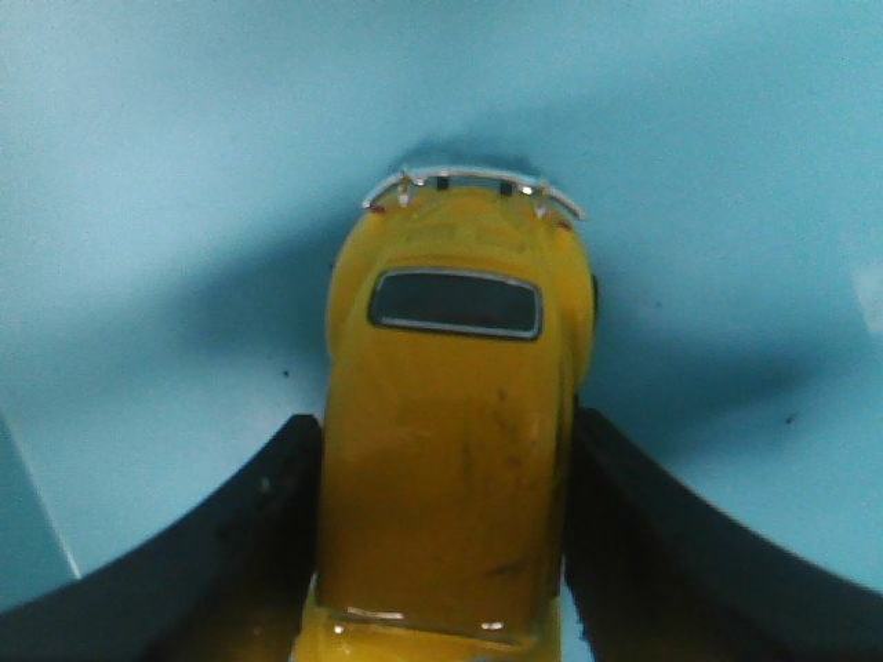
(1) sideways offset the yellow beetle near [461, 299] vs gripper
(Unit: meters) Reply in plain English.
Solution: With respect to the gripper tips, the lateral displacement of the yellow beetle is 0.003 metres right.
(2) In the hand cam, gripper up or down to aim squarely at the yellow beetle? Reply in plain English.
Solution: For pointing at the yellow beetle, the required shift in the wrist image is up.
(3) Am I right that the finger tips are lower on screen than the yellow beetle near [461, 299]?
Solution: Yes.
